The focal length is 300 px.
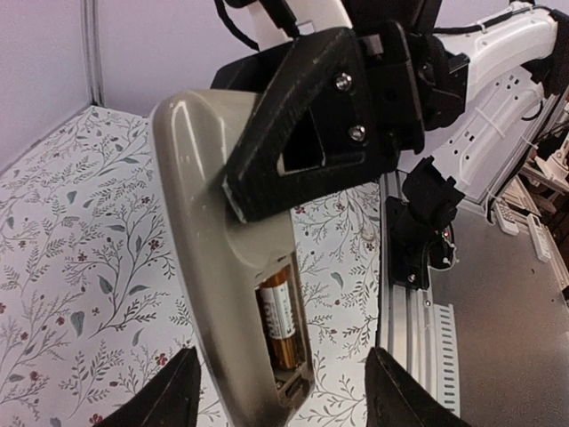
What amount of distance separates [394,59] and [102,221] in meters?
0.434

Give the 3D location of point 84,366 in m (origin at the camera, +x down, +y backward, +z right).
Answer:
(0.173, -0.256, -0.218)

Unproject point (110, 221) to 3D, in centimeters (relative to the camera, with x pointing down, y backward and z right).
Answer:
(1.8, -40.3, -25.5)

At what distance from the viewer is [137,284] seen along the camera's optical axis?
0.345 metres

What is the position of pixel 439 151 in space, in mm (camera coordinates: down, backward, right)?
(-81, -385, 223)

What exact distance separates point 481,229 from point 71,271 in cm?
75.2

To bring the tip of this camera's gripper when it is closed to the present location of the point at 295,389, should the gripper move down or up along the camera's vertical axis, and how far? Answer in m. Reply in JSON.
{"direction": "down", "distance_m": 0.018}

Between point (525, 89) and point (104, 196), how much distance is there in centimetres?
63.3

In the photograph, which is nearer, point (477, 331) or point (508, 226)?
point (477, 331)

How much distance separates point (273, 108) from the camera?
8.3 centimetres

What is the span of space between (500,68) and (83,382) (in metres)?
0.544

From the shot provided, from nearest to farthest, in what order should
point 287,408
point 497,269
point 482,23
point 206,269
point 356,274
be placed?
1. point 206,269
2. point 287,408
3. point 482,23
4. point 356,274
5. point 497,269

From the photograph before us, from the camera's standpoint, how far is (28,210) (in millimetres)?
375

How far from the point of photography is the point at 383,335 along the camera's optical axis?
14.13 inches

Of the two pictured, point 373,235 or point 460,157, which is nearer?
point 460,157

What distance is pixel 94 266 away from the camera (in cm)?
34.6

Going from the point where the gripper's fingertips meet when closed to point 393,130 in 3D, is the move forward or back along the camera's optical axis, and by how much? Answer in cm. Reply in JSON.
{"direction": "forward", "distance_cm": 3.3}

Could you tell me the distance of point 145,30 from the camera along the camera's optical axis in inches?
21.65

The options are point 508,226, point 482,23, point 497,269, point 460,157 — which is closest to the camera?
point 482,23

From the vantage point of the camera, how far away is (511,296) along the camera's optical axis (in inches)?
17.34

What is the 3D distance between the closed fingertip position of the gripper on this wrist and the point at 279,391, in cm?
1.4

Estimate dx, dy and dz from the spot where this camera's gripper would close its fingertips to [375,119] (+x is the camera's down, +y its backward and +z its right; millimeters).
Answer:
(-92, -33, 41)

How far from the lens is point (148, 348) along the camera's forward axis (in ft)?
0.960

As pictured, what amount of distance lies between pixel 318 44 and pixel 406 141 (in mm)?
65

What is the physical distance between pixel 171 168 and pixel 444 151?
15.93 inches

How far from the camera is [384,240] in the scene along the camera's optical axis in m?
0.485
